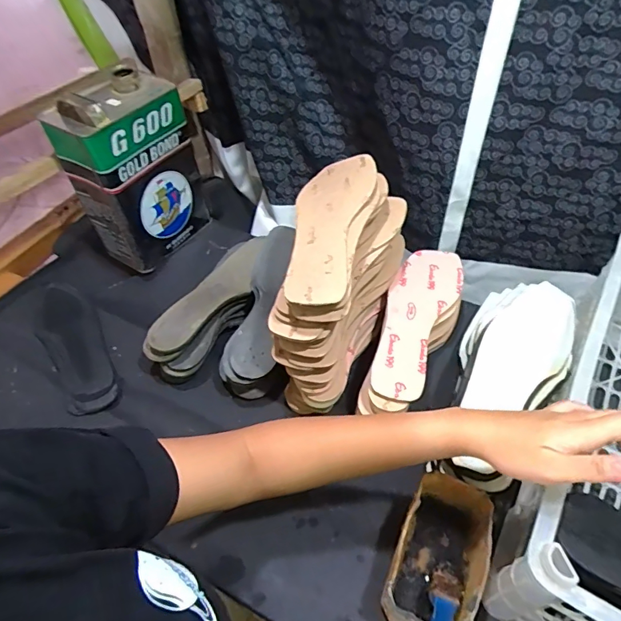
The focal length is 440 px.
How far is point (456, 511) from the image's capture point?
0.452m

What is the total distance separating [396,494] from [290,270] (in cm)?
26.5

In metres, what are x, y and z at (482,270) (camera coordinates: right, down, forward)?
(0.303, -0.070, 0.776)

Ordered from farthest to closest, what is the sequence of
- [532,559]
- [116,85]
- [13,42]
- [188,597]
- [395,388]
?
[13,42]
[116,85]
[395,388]
[532,559]
[188,597]

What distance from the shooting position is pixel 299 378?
0.488 meters

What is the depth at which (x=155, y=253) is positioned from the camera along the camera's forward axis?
2.267ft

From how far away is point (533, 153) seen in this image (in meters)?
0.630

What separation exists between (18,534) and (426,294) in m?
0.481

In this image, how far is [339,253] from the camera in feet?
1.455

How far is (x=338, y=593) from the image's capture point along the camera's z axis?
1.370 ft

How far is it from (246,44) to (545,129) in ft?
1.480

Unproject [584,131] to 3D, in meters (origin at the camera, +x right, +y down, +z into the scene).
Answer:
(0.367, -0.241, 0.592)

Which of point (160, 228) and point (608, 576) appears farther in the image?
point (160, 228)

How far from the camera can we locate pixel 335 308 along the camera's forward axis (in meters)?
0.426

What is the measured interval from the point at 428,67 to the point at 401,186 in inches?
6.95

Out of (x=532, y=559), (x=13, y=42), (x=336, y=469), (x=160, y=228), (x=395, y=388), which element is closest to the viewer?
(x=532, y=559)

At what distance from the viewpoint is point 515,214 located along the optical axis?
27.42 inches

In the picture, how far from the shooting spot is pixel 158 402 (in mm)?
561

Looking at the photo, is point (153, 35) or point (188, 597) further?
point (153, 35)

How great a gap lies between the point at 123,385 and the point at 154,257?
22.2 centimetres

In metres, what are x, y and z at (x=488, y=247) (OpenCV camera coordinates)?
(0.300, -0.107, 0.746)

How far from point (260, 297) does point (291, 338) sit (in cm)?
16.1

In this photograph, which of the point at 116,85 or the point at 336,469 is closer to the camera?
the point at 336,469
